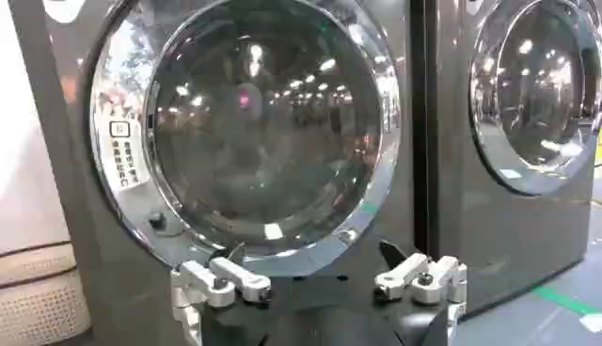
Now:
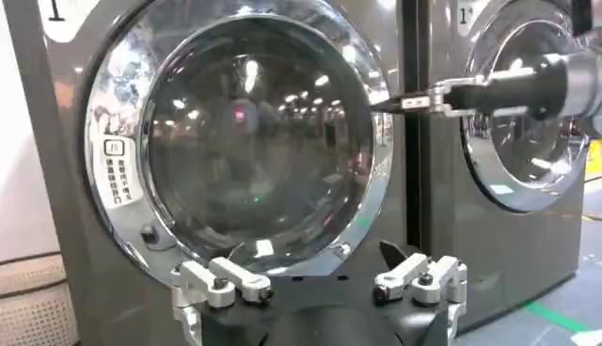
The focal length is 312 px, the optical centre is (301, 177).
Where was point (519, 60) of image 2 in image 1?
[529, 40]
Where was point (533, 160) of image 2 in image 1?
[543, 142]
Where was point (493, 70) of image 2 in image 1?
[502, 52]
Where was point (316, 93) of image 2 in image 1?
[322, 77]
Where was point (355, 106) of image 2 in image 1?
[361, 91]
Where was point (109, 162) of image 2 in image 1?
[115, 144]
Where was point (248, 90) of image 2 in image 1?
[253, 75]
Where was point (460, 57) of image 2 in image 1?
[469, 38]
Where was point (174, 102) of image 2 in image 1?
[177, 88]
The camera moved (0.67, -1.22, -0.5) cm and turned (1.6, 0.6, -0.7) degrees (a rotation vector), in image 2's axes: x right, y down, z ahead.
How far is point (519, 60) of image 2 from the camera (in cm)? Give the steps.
In image 1: (529, 40)
Lens distortion: small
Without the rotation = (529, 40) rotated by (-1.6, -0.6, 0.7) degrees = (523, 54)
Disparity in y = 54 - 60 = -6 px, too small to triangulate
Depth ≈ 79.8 cm
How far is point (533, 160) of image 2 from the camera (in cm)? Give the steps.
In image 1: (543, 142)
Lens distortion: small
Without the rotation = (543, 142) rotated by (-1.6, -0.6, 0.7) degrees = (538, 154)
Disparity in y = 154 - 160 = -6 px, too small to triangulate
Depth ≈ 85.4 cm
